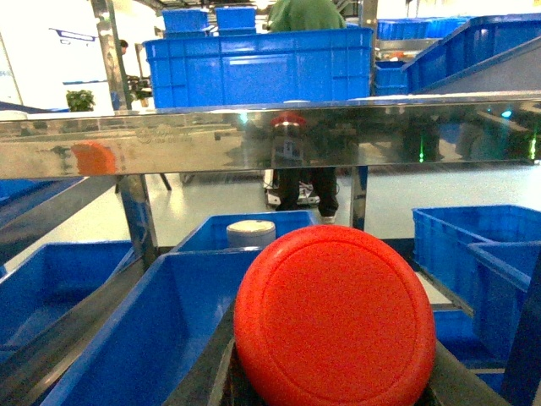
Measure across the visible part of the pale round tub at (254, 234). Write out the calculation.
Physical size: about 13.9 cm
Endpoints: (226, 234), (275, 234)
Size in the image = 275 - 226 = 49 px
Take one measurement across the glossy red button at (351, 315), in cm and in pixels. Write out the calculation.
Physical size: about 3.8 cm
Endpoints: (233, 315), (433, 315)
Size in the image = 433 - 233 = 200 px
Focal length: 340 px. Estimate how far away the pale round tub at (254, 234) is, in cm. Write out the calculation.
Depth = focal length * physical size / size in the image = 340 * 13.9 / 49 = 96.4 cm
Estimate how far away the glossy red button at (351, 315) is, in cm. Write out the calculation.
Depth = focal length * physical size / size in the image = 340 * 3.8 / 200 = 6.5 cm
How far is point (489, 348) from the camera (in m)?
0.595
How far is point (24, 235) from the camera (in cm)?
58.6
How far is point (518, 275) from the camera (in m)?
0.488
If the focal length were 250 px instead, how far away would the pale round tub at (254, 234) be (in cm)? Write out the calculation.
Depth = focal length * physical size / size in the image = 250 * 13.9 / 49 = 70.9 cm
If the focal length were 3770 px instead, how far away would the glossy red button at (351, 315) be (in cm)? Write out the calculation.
Depth = focal length * physical size / size in the image = 3770 * 3.8 / 200 = 71.6 cm
